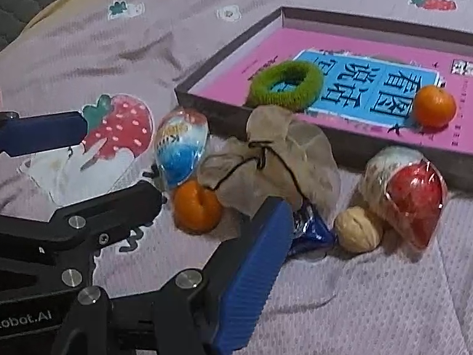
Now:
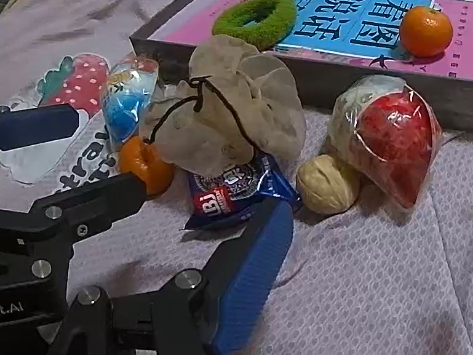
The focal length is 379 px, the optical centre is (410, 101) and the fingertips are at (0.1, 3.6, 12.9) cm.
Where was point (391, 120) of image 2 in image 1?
[413, 184]
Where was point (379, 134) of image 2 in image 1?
[403, 194]
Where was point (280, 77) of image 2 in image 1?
[320, 143]
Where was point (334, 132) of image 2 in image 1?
[366, 191]
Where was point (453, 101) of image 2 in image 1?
[455, 167]
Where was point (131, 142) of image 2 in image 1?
[187, 185]
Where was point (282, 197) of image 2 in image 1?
[322, 239]
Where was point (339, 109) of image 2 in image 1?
[371, 173]
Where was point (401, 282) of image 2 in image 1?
[415, 303]
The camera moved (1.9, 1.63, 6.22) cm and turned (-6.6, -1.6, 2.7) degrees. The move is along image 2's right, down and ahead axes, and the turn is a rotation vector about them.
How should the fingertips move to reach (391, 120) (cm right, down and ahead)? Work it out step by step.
Match in image 1: (413, 184)
Lens distortion: small
With the camera's turn undone = (413, 184) rotated by (6.6, 1.6, -2.7) degrees = (426, 139)
Shift in x = 426 - 391 = 35 px
Pixels from centre = 426 - 410 = 16 px
Depth = (focal length * move right - pixels from centre * move ahead) / shift = (379 * 1.9 - 16 * 6.22) / 35 = (720.1 - 99.52) / 35 = 620.58 / 35 = 17.7 cm
Right of the camera = (x - centre x) * depth / focal length = (391 - 410) * 17.7 / 379 = -0.9 cm
Down from the camera = (y - centre y) * depth / focal length = (120 - 101) * 17.7 / 379 = 0.9 cm
From the fingertips = (right, down, depth) - fingertips = (-0.9, 0.9, 17.7) - (0.1, 3.6, 12.9) = (-1.0, -2.7, 4.8) cm
Between the fingers? no
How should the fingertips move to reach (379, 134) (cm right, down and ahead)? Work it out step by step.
Match in image 1: (403, 194)
Lens distortion: small
With the camera's turn undone = (403, 194) rotated by (6.6, 1.6, -2.7) degrees = (417, 149)
Shift in x = 417 - 379 = 38 px
Pixels from centre = 417 - 410 = 7 px
Depth = (focal length * move right - pixels from centre * move ahead) / shift = (379 * 1.9 - 7 * 6.22) / 38 = (720.1 - 43.54) / 38 = 676.56 / 38 = 17.8 cm
Right of the camera = (x - centre x) * depth / focal length = (379 - 410) * 17.8 / 379 = -1.5 cm
Down from the camera = (y - centre y) * depth / focal length = (134 - 101) * 17.8 / 379 = 1.5 cm
From the fingertips = (right, down, depth) - fingertips = (-1.5, 1.5, 17.8) - (0.1, 3.6, 12.9) = (-1.6, -2.1, 4.9) cm
Between the fingers? no
